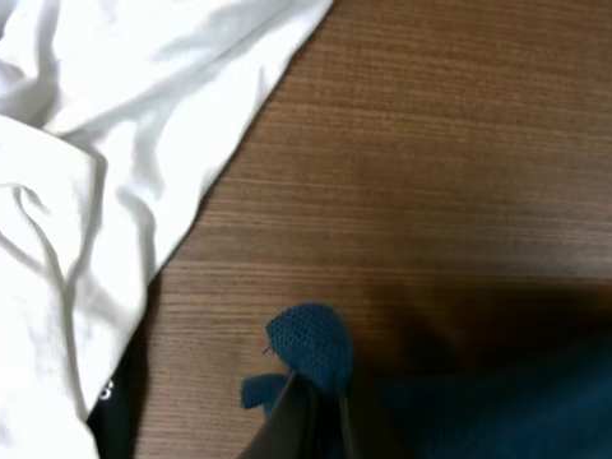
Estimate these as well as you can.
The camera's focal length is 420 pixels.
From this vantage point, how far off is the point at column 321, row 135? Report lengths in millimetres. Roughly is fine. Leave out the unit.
177

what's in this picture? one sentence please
a close-up view from above of white cloth on the left and dark blue fabric at the bottom right, with a bit of black material at the lower left, all on a brown wood-grain surface.

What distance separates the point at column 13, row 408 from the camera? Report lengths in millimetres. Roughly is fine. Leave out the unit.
147

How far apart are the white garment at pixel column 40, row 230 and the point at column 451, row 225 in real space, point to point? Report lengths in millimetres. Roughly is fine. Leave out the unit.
162

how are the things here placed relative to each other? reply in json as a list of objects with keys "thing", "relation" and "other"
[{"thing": "white cloth", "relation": "on", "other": "brown wood-grain surface"}, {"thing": "dark blue fabric", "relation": "on", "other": "brown wood-grain surface"}, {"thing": "black material", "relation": "next to", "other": "white cloth"}]

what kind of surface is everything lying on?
a brown wood-grain surface

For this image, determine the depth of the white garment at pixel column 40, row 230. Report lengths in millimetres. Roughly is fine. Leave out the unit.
151

